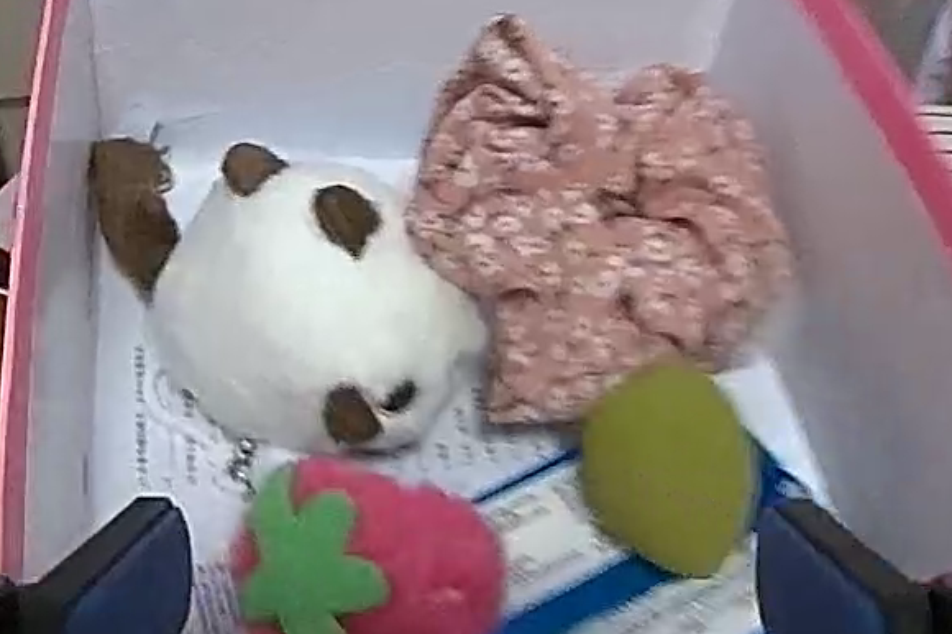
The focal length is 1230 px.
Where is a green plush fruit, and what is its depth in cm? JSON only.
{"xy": [667, 467], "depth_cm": 28.3}
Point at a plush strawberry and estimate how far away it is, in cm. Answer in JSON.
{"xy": [365, 600], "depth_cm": 23.6}
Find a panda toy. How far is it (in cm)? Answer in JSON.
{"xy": [307, 311], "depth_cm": 27.8}
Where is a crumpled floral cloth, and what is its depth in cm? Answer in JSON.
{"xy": [591, 240], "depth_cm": 30.0}
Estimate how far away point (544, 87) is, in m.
0.30
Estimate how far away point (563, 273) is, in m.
0.30
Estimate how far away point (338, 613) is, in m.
0.24
